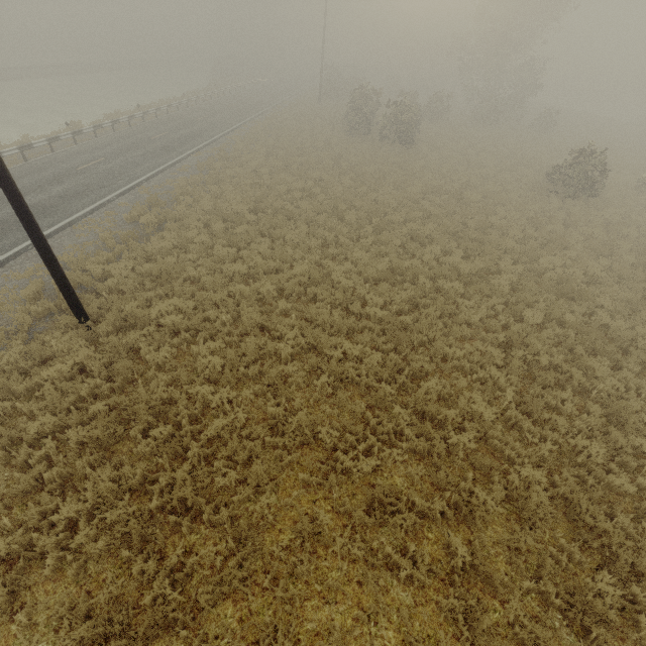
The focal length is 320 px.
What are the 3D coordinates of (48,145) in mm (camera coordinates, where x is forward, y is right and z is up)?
(21125, -17923, 11586)

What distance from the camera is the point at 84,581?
508 centimetres

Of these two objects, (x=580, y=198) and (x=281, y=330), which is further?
(x=580, y=198)

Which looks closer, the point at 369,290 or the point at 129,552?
the point at 129,552

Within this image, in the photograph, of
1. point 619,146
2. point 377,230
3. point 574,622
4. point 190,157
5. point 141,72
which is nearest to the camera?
point 574,622

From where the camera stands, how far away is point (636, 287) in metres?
11.9

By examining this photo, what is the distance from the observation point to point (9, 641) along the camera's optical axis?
4.55m

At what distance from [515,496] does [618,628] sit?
208 centimetres

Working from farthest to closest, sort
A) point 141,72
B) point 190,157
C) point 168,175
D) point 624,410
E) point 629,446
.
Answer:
point 141,72
point 190,157
point 168,175
point 624,410
point 629,446

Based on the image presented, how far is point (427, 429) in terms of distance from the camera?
6848mm

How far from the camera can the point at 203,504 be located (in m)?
5.74

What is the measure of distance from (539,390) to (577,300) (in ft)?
16.8

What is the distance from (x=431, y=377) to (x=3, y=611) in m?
8.74

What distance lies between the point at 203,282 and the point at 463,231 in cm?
1120

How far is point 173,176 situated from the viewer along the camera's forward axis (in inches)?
725

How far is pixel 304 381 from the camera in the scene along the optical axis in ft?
26.6

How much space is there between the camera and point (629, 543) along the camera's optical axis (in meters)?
5.34

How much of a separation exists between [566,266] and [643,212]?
10.1 metres

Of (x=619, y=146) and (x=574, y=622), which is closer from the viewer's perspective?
(x=574, y=622)

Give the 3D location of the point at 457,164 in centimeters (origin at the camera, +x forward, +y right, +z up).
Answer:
(2334, 974, 1149)

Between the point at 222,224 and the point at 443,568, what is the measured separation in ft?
43.3

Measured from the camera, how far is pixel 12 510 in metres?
5.76
